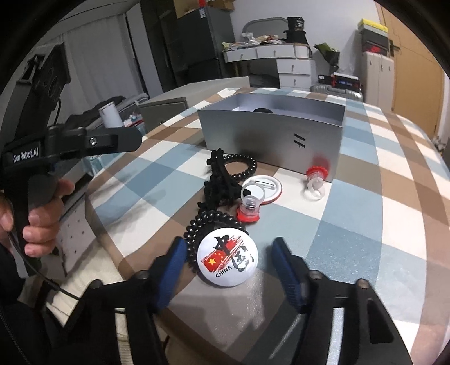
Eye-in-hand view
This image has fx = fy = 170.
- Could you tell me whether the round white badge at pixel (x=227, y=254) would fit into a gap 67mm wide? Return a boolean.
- true
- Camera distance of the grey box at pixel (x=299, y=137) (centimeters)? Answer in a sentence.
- The grey box at pixel (x=299, y=137) appears at a camera distance of 15.7cm.
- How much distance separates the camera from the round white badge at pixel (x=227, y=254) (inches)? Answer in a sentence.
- The round white badge at pixel (x=227, y=254) appears at a camera distance of 4.3in.
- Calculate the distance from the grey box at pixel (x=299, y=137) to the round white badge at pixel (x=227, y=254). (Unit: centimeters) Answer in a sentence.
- distance from the grey box at pixel (x=299, y=137) to the round white badge at pixel (x=227, y=254) is roughly 12.9cm
